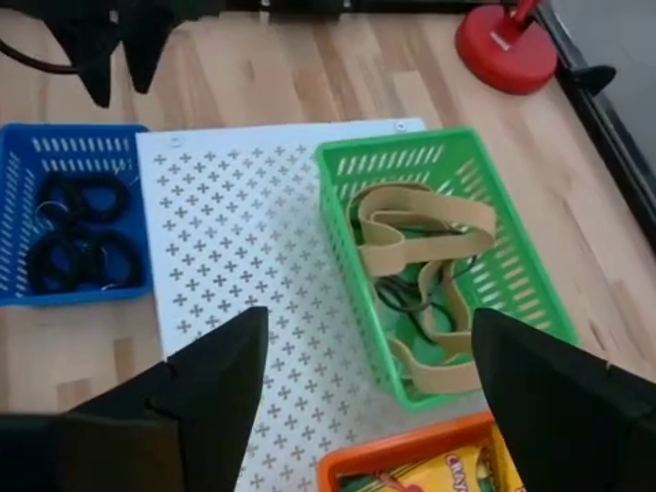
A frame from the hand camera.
Expressed in the hand's own frame, the displacement to the green tray at [440, 158] is 65 mm to the right, 7 mm up and 212 mm forward.
The orange tray at [415, 446] is located 129 mm from the end effector's fingertips.
The distance separating the white perforated board at [238, 241] from the fingertips is 188 mm.
